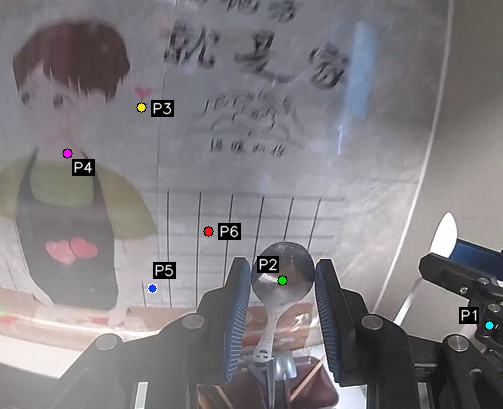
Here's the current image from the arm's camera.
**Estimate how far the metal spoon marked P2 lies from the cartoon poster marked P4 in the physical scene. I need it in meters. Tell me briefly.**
I get 0.314 m.

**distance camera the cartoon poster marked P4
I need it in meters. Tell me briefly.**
Estimated at 0.306 m.

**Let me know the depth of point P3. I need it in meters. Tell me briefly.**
Around 0.306 m.

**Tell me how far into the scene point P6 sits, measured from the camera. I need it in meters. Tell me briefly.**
0.387 m or so.

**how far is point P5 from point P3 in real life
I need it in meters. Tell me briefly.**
Approximately 0.255 m.

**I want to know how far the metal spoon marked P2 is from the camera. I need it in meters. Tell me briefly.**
It's roughly 0.134 m from the lens.

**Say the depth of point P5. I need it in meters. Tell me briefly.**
It's roughly 0.407 m from the lens.

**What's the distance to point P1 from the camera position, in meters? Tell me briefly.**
Roughly 0.090 m from the viewpoint.

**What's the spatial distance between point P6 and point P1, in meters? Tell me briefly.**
Looks like 0.339 m.

